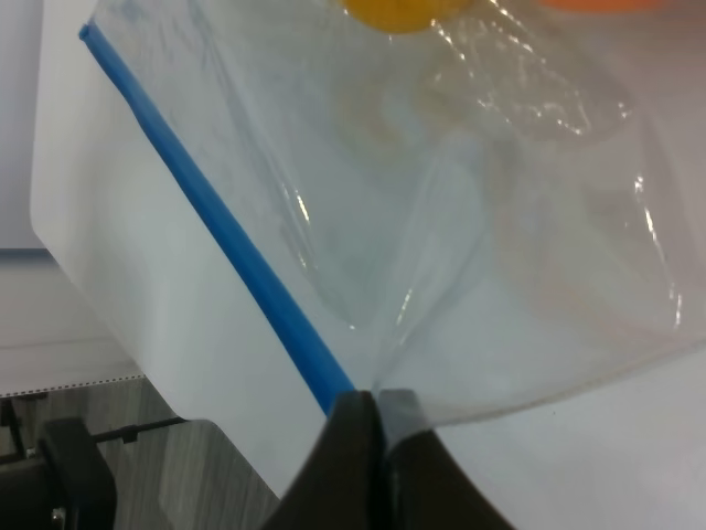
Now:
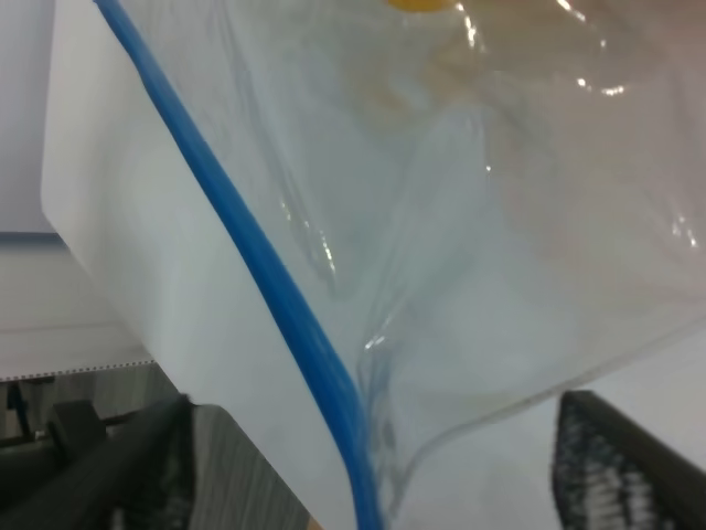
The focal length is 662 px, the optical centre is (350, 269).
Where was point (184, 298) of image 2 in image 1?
[174, 312]
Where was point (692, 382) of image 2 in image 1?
[673, 388]
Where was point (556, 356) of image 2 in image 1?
[540, 364]
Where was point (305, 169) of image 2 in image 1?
[291, 182]
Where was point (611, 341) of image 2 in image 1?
[594, 349]
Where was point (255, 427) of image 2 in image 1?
[246, 441]
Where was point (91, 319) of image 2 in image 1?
[83, 334]
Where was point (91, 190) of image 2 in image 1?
[80, 206]
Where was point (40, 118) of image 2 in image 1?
[29, 135]
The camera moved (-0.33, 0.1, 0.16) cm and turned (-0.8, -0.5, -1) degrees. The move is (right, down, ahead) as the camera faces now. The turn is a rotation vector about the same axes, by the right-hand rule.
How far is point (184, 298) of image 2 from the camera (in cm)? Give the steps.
Match in image 1: (174, 312)
Lens distortion: small
Corrected for the turn = (174, 312) rotated by (0.8, 0.5, 1) degrees = (180, 300)
Disparity in x = 180 - 184 = -4 px, too small to triangulate
Estimated depth ≈ 42.1 cm
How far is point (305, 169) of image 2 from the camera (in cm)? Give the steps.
Match in image 1: (291, 182)
Lens distortion: small
Corrected for the turn = (291, 182) rotated by (0.8, 0.5, 1) degrees = (298, 172)
Disparity in x = 298 - 305 = -7 px, too small to triangulate
Estimated depth ≈ 32.7 cm
